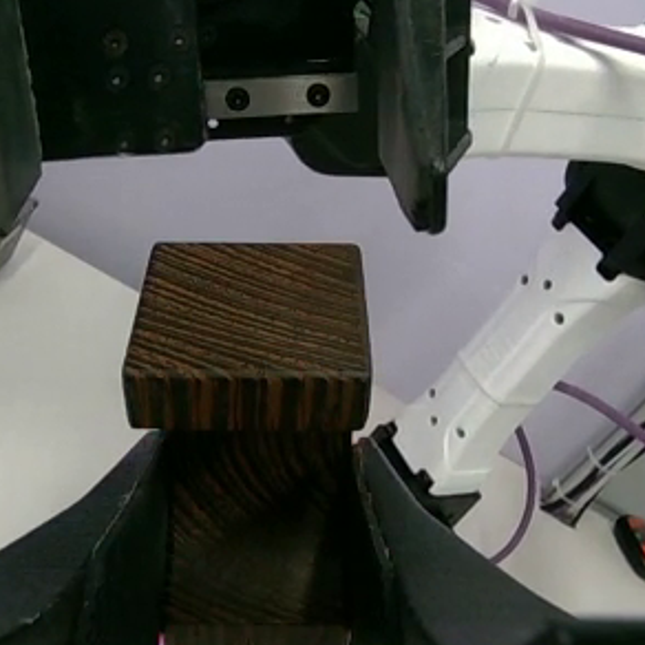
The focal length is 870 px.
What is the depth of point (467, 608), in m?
0.078
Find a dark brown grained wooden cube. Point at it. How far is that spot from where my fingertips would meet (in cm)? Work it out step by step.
Where the fingertips would meet: at (260, 450), depth ≈ 14.9 cm
Dark brown grained wooden cube: at (250, 330), depth ≈ 10.9 cm
Ahead = object depth - fingertip depth = 10.9 - 14.9 = -4.0 cm
Right of the fingertips ≈ 0.0 cm
Down from the fingertips ≈ -2.0 cm
Straight-line distance = √(ahead² + right² + down²) = √((-4.0)² + 0.0² + (-2.0)²) = 4.5 cm
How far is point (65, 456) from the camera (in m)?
0.639
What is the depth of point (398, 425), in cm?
60.0
